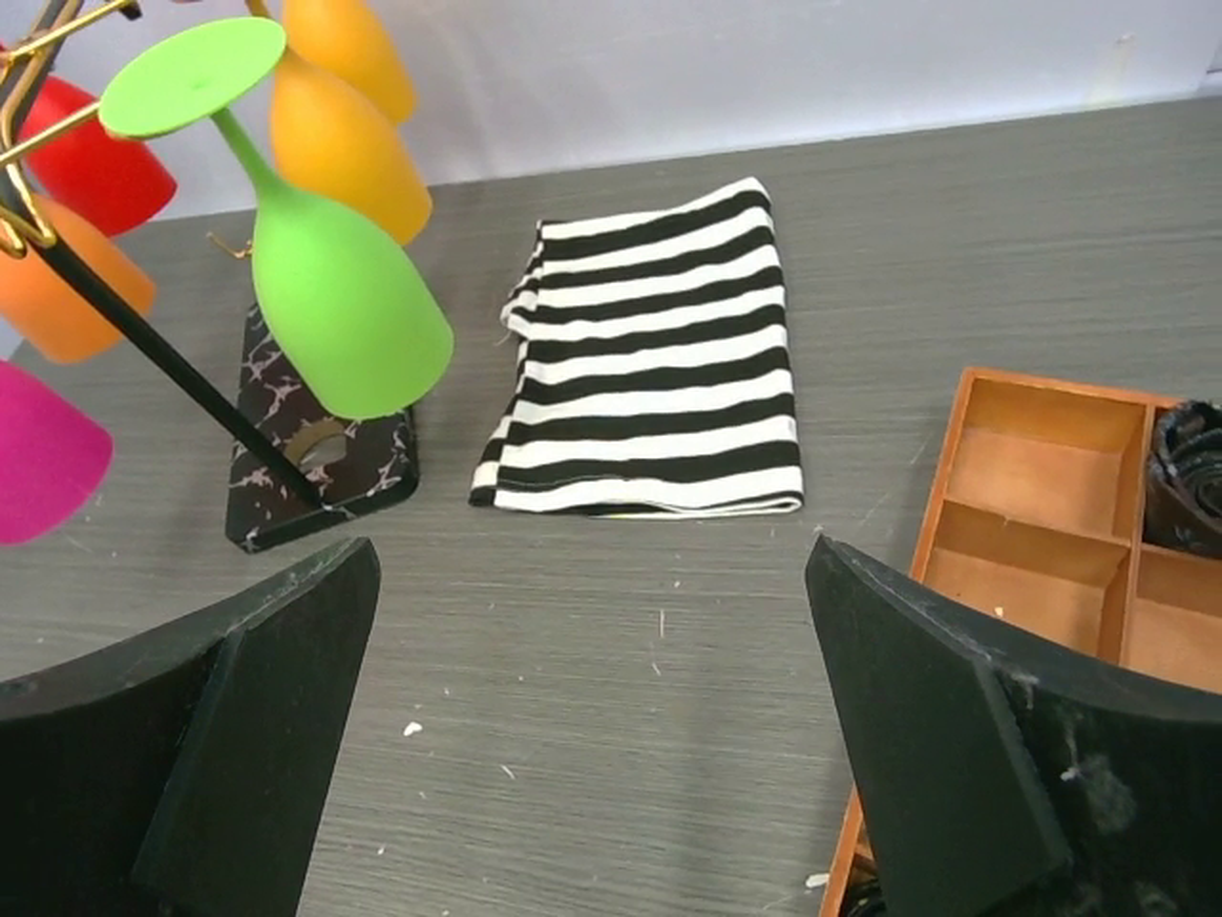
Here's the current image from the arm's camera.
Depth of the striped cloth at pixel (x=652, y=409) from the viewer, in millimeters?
Around 500 mm.

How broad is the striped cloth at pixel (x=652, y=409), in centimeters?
Around 18.6 cm.

